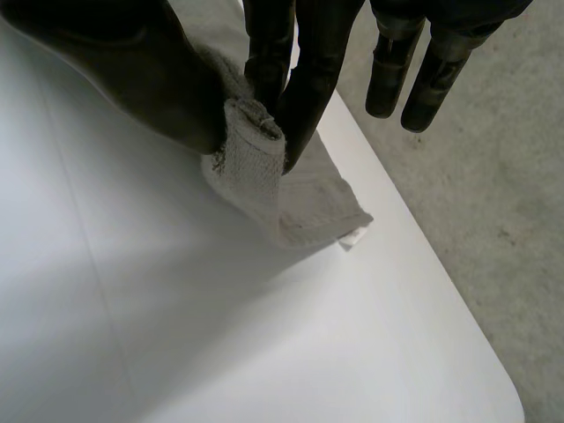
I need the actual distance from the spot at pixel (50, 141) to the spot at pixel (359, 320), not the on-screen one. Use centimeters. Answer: approx. 29.6 centimeters
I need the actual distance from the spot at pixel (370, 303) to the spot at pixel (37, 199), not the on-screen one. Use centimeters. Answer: approx. 31.1 centimeters
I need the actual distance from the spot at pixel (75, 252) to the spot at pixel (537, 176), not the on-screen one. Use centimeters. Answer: approx. 58.9 centimeters
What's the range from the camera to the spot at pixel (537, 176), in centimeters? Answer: approx. 50.5 centimeters
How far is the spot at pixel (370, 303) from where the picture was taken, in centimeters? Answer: approx. 36.9 centimeters
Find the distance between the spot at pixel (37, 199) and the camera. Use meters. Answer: approx. 0.195 meters
